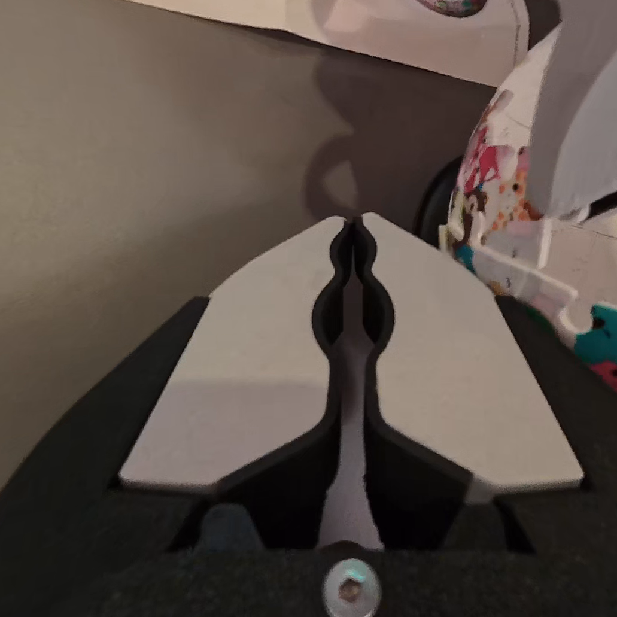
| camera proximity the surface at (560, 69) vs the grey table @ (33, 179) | The surface at (560, 69). |
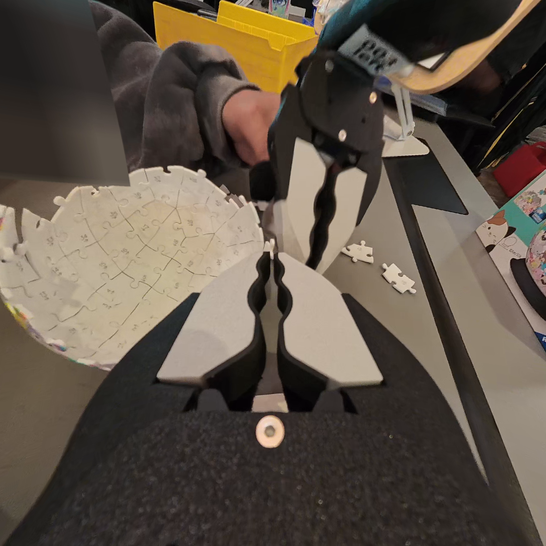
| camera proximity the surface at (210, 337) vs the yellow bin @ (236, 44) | The surface at (210, 337). |
